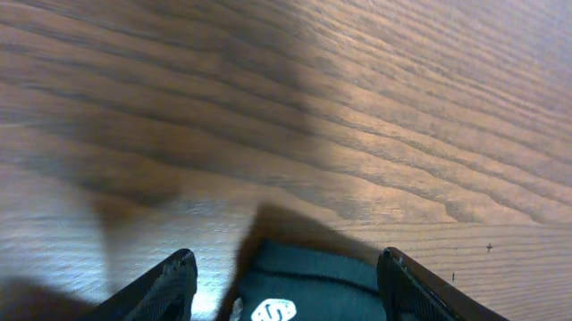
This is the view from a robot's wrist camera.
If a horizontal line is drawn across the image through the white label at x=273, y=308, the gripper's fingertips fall above it.
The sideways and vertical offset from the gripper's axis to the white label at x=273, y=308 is 0.6 cm to the left and 4.6 cm down.
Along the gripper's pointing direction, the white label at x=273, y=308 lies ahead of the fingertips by 1.8 cm.
